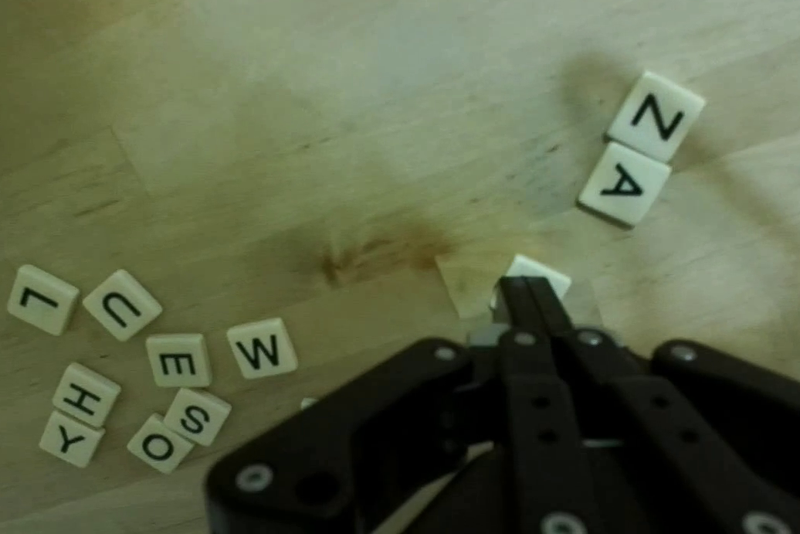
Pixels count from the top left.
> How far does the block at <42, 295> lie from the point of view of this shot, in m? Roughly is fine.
approx. 0.18 m
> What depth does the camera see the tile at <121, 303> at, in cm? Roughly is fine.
approx. 18 cm
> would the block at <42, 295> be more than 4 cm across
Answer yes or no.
no
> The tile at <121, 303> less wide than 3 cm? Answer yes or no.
yes
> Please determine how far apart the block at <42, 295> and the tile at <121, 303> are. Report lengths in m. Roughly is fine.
approx. 0.03 m
